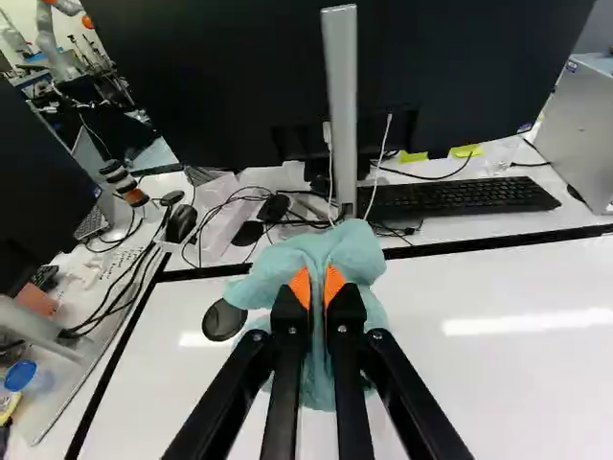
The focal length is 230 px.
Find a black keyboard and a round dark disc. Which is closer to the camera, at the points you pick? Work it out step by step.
Black keyboard: pixel (459, 198), depth ≈ 52.2 cm
Round dark disc: pixel (223, 320), depth ≈ 42.4 cm
Compare the depths: 42.4 < 52.2
Answer: round dark disc
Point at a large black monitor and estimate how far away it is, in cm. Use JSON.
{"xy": [220, 76], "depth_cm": 36.7}
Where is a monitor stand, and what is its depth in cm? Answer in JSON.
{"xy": [342, 105], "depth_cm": 31.5}
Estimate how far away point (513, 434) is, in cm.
27.1
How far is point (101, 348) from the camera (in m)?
0.453
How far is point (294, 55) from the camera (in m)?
0.341
